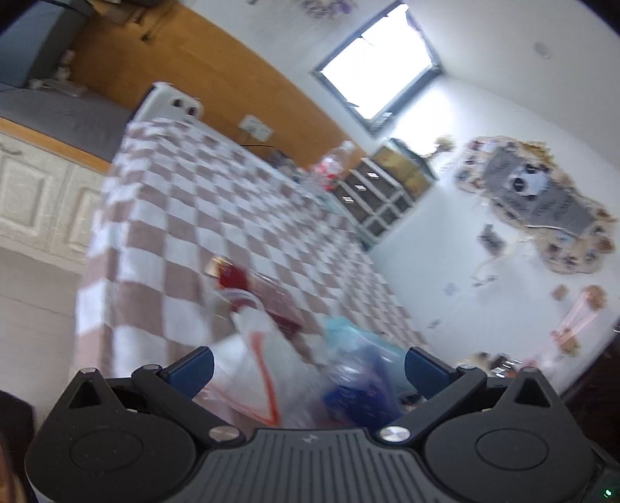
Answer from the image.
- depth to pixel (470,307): 111.9 centimetres.
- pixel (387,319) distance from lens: 57.2 centimetres.
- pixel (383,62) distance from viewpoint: 136.9 centimetres.
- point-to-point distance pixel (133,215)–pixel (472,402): 27.9 centimetres.
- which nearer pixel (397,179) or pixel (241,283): Pixel (241,283).
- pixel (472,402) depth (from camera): 7.4 centimetres.
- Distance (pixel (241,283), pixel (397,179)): 128.1 centimetres.
